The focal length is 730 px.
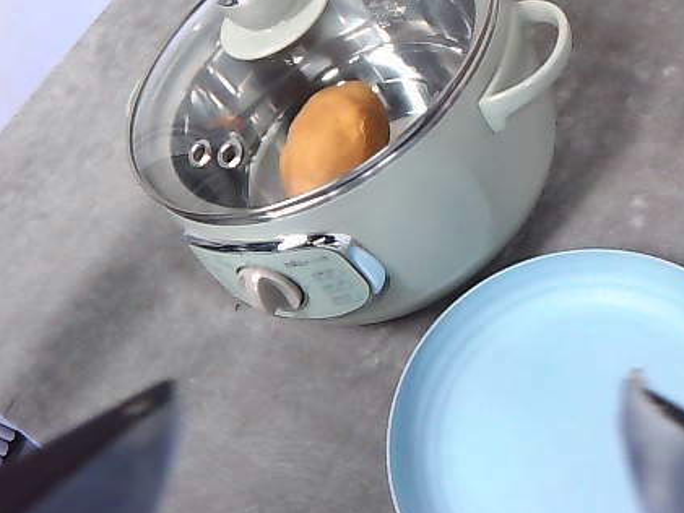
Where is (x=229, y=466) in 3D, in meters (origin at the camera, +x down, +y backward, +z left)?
(0.133, -0.469, 0.070)

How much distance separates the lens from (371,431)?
0.434 m

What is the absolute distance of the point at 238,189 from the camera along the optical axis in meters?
0.487

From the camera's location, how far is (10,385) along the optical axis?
61.2cm

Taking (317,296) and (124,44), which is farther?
(124,44)

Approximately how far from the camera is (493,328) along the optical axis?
0.418 m

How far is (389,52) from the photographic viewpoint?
0.499 m

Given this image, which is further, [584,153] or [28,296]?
[28,296]

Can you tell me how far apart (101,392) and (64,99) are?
409 millimetres

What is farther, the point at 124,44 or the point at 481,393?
the point at 124,44

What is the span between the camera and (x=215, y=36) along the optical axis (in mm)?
486

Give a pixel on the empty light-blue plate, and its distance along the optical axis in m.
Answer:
[593, 439], 0.364 m

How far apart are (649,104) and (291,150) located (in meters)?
0.231

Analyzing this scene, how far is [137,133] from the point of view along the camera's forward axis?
46.0cm

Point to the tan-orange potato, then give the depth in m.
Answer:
[332,135], 0.432 m

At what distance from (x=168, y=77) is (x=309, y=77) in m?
0.093

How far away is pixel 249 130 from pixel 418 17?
13.7 centimetres

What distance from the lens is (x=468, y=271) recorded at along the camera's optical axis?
0.419m

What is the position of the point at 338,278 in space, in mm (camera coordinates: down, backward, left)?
(12, -392, 2)
